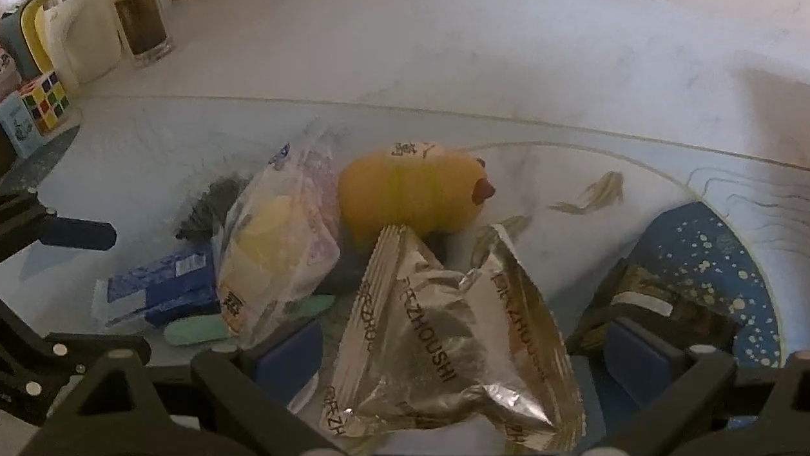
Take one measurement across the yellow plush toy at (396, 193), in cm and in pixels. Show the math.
True size ≈ 7.5 cm
Edges: (337, 201), (489, 181)
Apparent size = √((489 - 337)² + (201 - 181)²) = 153 px
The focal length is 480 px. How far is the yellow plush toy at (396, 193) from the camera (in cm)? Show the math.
Distance from the camera = focal length × true size / apparent size = 480 × 7.5 / 153 = 23.5 cm
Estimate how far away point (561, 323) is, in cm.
21.3
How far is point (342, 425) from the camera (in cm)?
18.1
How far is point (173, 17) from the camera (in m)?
0.608
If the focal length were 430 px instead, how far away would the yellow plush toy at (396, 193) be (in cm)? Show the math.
Distance from the camera = focal length × true size / apparent size = 430 × 7.5 / 153 = 21.1 cm
